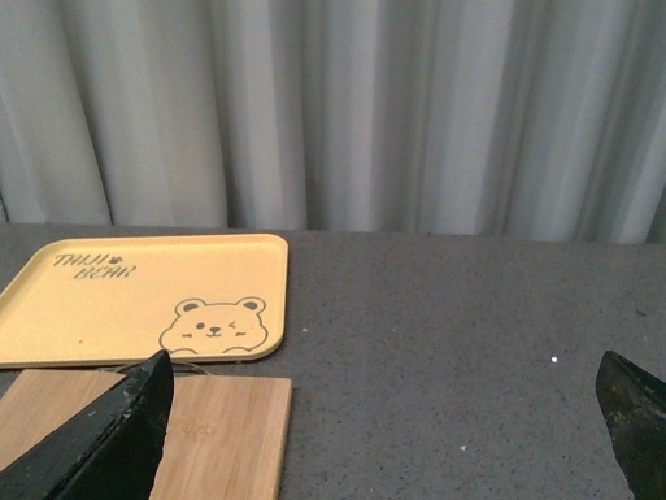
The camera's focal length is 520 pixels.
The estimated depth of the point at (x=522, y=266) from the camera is 0.645 m.
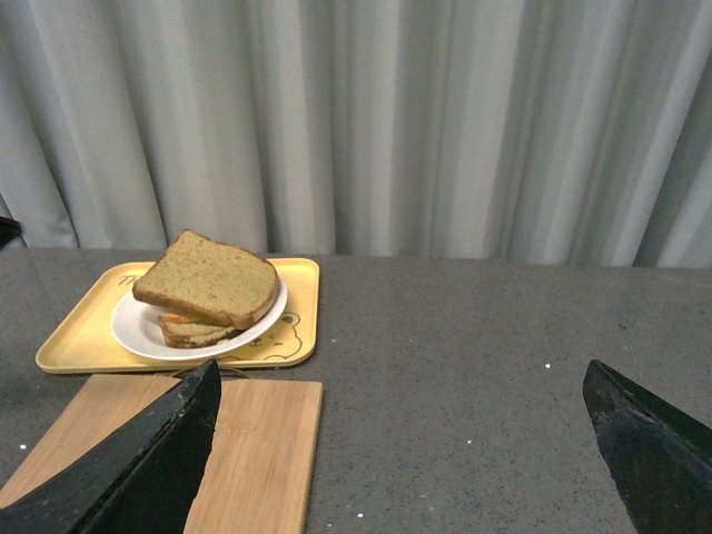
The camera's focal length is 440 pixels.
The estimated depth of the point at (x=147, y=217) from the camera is 0.693 m.
